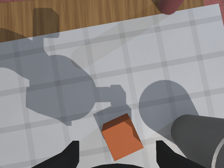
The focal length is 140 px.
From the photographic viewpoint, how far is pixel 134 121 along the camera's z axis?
0.727 feet

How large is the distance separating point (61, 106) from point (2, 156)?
0.122 meters

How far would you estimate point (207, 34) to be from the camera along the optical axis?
227mm

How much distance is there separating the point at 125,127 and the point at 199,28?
7.89 inches

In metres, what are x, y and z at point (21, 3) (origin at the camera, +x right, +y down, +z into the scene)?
(-0.153, -0.137, 0.233)

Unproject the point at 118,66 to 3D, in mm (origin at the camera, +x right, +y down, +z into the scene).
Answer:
(11, -29, 225)

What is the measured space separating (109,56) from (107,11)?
7.6 centimetres

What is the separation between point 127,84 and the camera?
0.224 meters

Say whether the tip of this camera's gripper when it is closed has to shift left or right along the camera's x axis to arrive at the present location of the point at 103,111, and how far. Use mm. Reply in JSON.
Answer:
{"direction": "left", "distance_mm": 20}

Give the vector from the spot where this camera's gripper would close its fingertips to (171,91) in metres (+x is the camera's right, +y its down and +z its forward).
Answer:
(0.090, -0.062, 0.069)

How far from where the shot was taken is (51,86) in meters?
0.224

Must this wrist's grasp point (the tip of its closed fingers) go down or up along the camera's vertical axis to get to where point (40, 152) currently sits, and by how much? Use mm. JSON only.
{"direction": "down", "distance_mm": 34}

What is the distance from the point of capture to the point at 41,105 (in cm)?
22.3

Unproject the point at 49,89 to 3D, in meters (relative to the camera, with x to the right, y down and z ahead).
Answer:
(-0.101, 0.009, 0.224)

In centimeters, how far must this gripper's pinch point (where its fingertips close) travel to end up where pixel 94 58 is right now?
14.2

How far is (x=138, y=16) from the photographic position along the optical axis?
231 mm

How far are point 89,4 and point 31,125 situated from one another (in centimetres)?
22.1

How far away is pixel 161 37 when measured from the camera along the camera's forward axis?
22.7 centimetres

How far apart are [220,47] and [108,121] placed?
0.218m

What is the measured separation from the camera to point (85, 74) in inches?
8.85

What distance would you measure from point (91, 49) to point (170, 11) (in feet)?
0.458

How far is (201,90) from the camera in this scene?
223 mm
